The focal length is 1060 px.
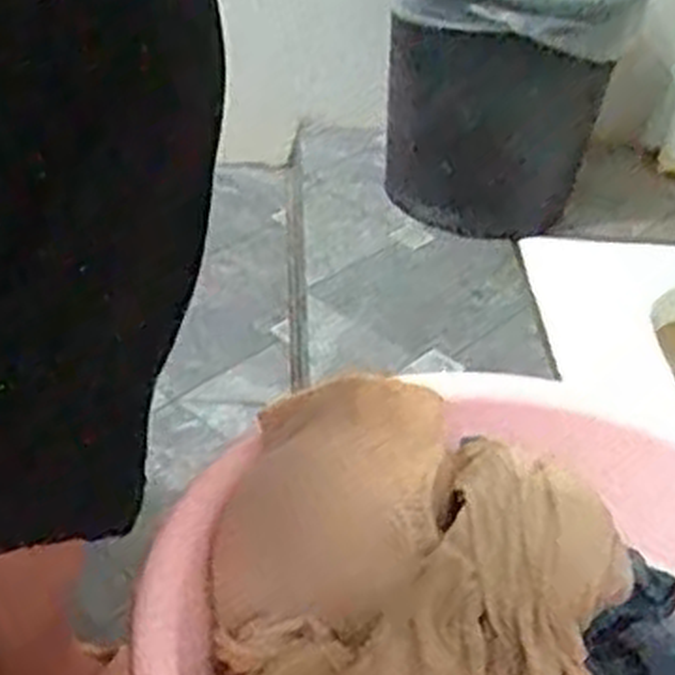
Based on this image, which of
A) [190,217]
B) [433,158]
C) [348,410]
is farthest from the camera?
[433,158]

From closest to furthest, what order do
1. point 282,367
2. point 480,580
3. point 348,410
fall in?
point 480,580 → point 348,410 → point 282,367

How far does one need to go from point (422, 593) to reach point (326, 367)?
43.1 cm

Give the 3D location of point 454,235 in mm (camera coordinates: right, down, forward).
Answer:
(106, -92, 969)

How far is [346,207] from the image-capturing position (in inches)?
40.70

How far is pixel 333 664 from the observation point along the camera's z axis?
0.471 metres

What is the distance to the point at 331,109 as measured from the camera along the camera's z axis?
1.077 m

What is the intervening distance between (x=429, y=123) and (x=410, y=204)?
0.081 meters

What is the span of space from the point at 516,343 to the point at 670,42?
0.444 m

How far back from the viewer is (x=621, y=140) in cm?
124.0

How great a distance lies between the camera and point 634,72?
3.990 feet

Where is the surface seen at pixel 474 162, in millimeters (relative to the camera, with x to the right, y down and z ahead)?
(130, -165, 1007)

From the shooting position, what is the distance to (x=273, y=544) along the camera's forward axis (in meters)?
0.510

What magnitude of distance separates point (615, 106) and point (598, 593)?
2.962 ft

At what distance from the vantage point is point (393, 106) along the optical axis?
1.028 metres

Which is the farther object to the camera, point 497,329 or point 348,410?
point 497,329

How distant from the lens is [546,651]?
43.9 cm

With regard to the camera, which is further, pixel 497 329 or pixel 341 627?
pixel 497 329

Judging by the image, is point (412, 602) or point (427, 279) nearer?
point (412, 602)

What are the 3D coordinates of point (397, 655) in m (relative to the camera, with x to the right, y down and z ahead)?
(0.026, 0.138, 0.455)

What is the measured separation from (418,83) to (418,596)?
2.188 ft

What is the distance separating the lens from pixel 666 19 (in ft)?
3.746

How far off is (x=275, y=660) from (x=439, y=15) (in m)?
0.615
